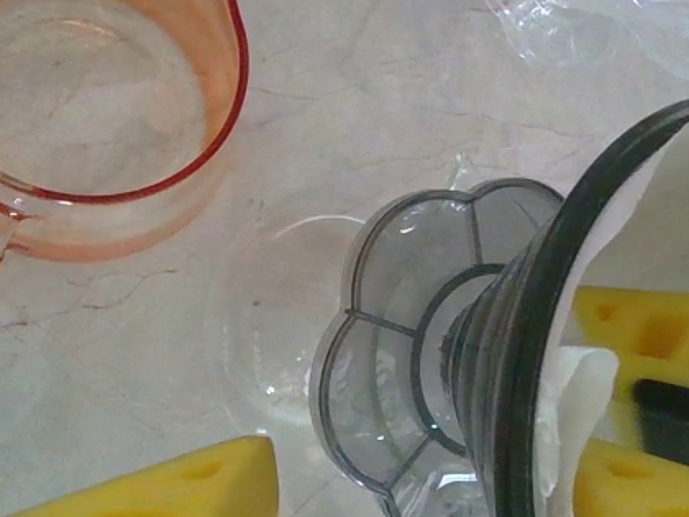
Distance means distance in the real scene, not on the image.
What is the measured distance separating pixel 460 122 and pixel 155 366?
0.549 ft

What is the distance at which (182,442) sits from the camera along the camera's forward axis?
0.25 metres

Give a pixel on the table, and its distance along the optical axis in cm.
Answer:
(384, 45), 27.8 cm

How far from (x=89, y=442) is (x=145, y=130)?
0.366 feet

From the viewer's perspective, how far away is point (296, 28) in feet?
0.86

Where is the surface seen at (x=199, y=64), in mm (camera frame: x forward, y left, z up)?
(247, 55, 74)

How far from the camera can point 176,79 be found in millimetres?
245

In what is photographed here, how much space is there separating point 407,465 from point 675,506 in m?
0.09

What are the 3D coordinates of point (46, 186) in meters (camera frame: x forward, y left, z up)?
(0.229, 0.101, 0.025)

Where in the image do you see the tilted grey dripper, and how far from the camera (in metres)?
(417, 389), 0.154 metres

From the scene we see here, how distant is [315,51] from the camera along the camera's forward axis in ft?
0.87

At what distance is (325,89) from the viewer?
0.879 ft

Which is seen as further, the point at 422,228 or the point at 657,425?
the point at 422,228

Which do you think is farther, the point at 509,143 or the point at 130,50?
the point at 509,143

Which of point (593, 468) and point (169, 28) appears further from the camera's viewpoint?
point (169, 28)

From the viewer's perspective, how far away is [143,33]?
0.24 meters

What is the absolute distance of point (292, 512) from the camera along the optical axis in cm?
26.4

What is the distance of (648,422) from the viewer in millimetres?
98

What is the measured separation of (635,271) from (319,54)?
0.18 meters
